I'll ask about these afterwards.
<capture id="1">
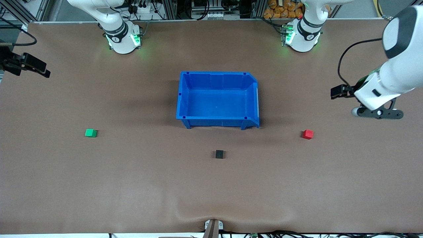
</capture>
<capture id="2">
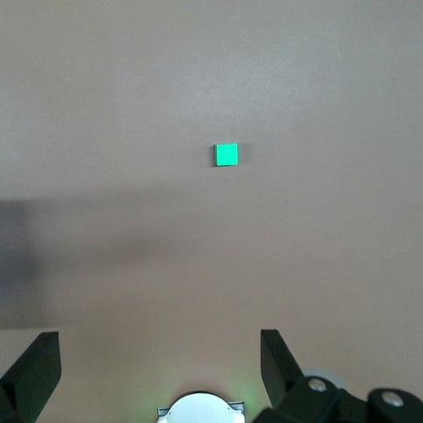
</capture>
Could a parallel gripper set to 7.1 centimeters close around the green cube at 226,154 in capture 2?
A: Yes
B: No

A

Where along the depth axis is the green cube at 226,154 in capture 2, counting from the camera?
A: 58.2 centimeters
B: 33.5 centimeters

A

